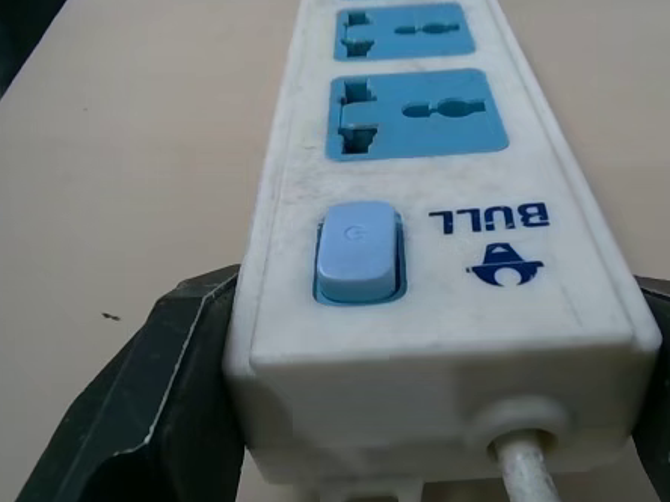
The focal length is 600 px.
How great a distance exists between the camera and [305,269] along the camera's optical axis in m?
0.08

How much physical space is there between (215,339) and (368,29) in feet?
0.33

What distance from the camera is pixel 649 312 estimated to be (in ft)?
0.24

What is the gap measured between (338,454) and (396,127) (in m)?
0.06

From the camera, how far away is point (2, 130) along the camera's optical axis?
18.0cm

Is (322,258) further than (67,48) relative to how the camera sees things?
No

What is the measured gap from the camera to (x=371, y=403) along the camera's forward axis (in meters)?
0.08

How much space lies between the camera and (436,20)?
0.480ft

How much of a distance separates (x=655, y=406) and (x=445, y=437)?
28 mm

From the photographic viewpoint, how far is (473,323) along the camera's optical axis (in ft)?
0.24

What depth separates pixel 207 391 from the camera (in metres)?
0.07

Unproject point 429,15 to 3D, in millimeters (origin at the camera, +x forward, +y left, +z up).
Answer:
(149, -24, 60)

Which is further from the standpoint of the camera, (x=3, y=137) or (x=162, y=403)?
(x=3, y=137)

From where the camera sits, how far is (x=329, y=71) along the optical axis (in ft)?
0.43

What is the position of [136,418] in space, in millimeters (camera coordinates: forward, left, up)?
(62, 20, -17)

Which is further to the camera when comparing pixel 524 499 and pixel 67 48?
pixel 67 48
